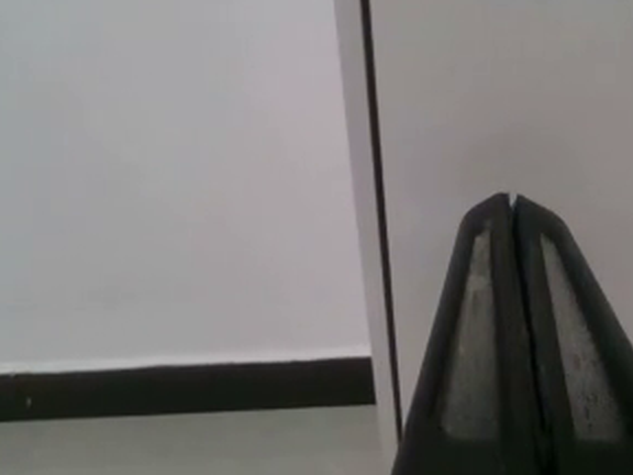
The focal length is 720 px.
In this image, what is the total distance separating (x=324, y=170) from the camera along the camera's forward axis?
58.2 centimetres

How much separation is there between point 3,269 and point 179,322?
15.0 cm

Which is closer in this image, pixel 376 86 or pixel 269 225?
pixel 376 86

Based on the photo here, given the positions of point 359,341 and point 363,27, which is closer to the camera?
point 363,27

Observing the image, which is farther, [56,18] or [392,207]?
[56,18]

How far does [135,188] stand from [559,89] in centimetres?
42.9

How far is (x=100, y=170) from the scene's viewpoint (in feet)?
1.97

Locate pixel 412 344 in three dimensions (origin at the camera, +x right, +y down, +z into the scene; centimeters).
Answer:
(4.3, 4.7, 31.6)

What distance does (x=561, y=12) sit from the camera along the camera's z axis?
225 millimetres

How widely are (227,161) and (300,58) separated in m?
0.11

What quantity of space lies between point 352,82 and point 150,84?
340 millimetres

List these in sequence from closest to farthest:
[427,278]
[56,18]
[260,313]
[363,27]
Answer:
1. [363,27]
2. [427,278]
3. [56,18]
4. [260,313]

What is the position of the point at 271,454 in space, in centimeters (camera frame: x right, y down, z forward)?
(-4.1, 20.9, 70.8)

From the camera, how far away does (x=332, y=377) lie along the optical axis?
27.89 inches

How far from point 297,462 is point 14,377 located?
281 mm

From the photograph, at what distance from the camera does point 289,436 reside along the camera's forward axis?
71.8cm

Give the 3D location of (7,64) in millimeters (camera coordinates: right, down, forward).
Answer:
(-212, -121, 555)

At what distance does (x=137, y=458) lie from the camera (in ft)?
2.40

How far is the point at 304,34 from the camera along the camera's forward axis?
1.681 ft

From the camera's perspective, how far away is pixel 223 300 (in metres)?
0.68

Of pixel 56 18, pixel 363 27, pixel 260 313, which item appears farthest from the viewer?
pixel 260 313

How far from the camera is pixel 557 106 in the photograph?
0.25m

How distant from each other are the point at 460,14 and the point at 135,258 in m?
0.48
